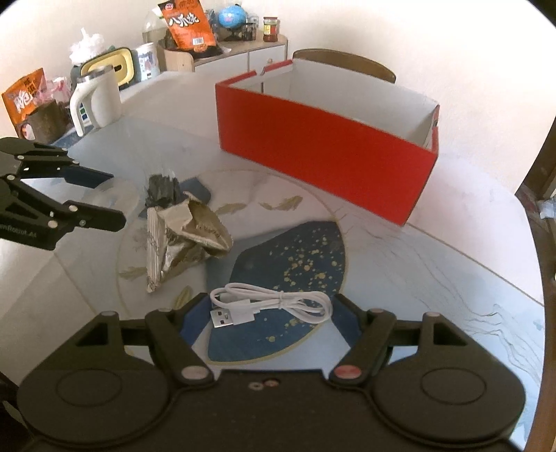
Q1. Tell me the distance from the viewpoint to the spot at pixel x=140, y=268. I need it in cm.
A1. Roughly 24.3 cm.

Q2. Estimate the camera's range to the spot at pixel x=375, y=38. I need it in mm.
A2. It's about 789 mm away.

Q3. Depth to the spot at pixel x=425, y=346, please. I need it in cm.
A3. It's 6.1 cm away.

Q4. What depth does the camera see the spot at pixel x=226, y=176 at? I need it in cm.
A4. The camera is 33.9 cm from the spot at pixel x=226, y=176.

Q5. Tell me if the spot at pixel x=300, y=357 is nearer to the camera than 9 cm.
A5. No.

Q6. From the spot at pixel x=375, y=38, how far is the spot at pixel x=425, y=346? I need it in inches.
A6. My estimate is 47.3 in.

